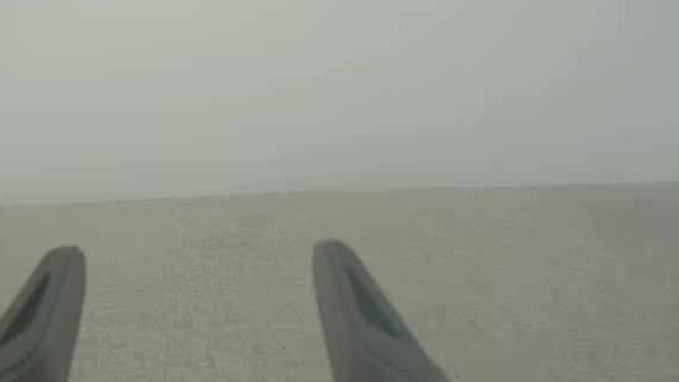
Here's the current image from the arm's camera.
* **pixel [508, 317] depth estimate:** 33.4 cm
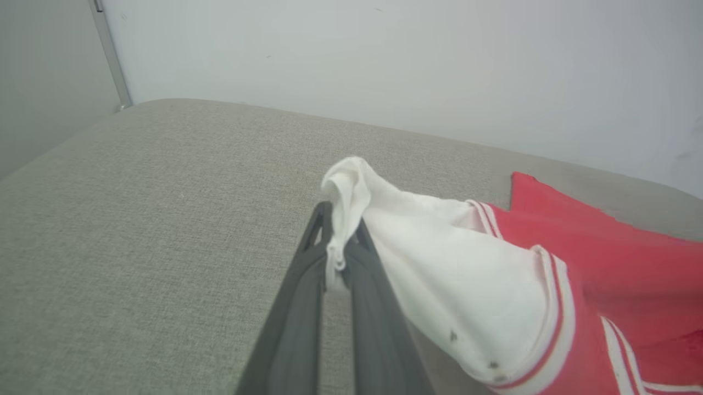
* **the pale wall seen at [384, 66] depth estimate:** 55.0 cm
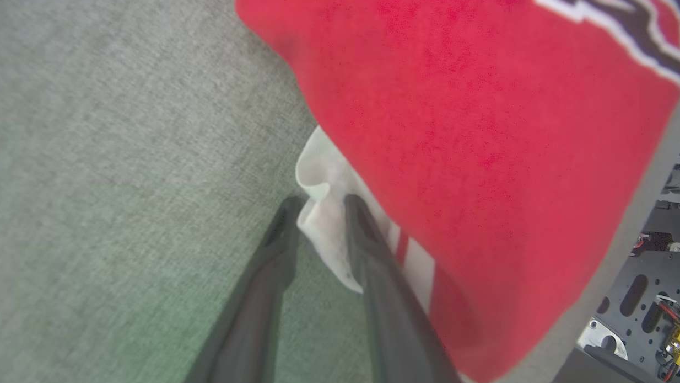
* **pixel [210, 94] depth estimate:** 8.6 cm
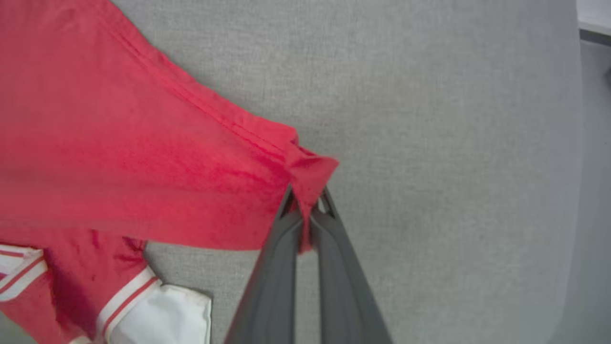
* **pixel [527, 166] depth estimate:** 19.5 cm
